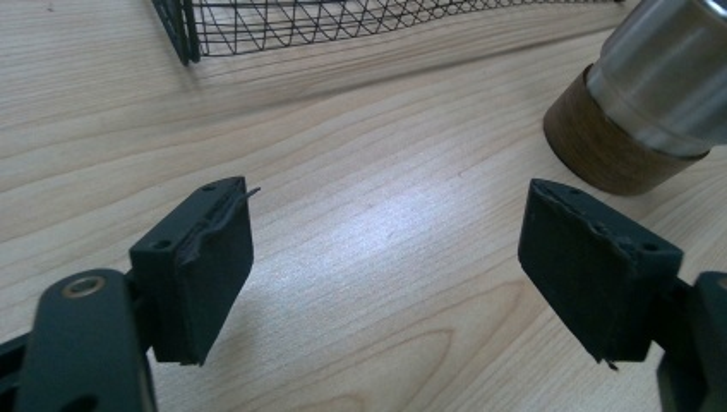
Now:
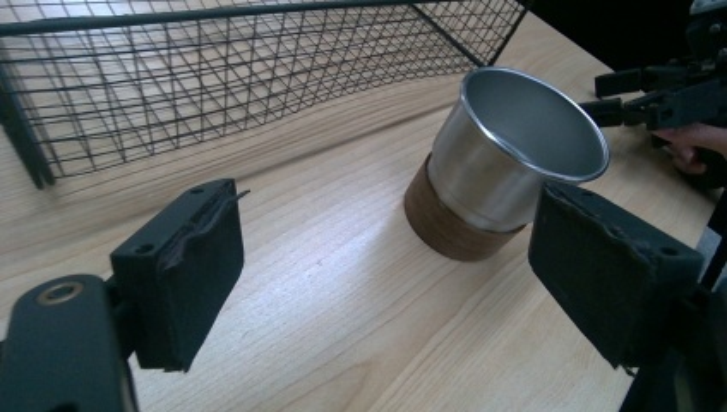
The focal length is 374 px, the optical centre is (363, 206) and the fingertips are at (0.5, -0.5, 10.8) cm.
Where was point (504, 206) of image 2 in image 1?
[702, 113]
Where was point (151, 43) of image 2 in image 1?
out of view
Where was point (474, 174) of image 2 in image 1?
[672, 72]
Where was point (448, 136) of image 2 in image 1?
[641, 30]
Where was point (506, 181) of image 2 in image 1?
[719, 77]
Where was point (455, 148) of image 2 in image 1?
[653, 40]
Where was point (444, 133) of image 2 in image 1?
[632, 27]
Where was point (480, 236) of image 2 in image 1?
[651, 158]
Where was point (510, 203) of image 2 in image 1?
[712, 108]
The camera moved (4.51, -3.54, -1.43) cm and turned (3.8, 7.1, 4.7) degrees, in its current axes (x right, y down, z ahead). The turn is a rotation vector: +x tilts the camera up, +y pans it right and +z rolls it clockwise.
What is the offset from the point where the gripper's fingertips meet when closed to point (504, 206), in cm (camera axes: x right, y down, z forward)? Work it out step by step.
Same point in image 1: (702, 113)
Lens distortion: small
With the camera's turn undone = (702, 113) rotated by (-3.8, -7.1, -4.7) degrees = (615, 124)
Disparity in x = 615 - 504 = 111 px
Pixels from centre = 615 - 363 = 252 px
Depth = (focal length · move right - pixels from centre · move ahead) / disparity = (374 · 4.51 - 252 · (-1.43)) / 111 = (1686.74 - (-360.36)) / 111 = 2047.1 / 111 = 18.4 cm
Right of the camera = (x - centre x) · depth / focal length = (504 - 363) · 18.4 / 374 = 6.9 cm
Down from the camera = (y - centre y) · depth / focal length = (206 - 206) · 18.4 / 374 = 0.0 cm
Offset = (right, down, depth) - fingertips = (6.9, 0.0, 18.4) - (0.5, -0.5, 10.8) = (6.4, 0.5, 7.6) cm
If I closed now, would that point be between the fingertips? no
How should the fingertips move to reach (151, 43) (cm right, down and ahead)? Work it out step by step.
Same point in image 1: out of view, so can't triangulate
Depth ≈ 25.4 cm
Right of the camera ≈ -14.6 cm
Down from the camera ≈ -11.2 cm
Offset = (right, down, depth) - fingertips = (-14.6, -11.2, 25.4) - (0.5, -0.5, 10.8) = (-15.1, -10.7, 14.6) cm
If I closed now, would that point be between the fingertips? no
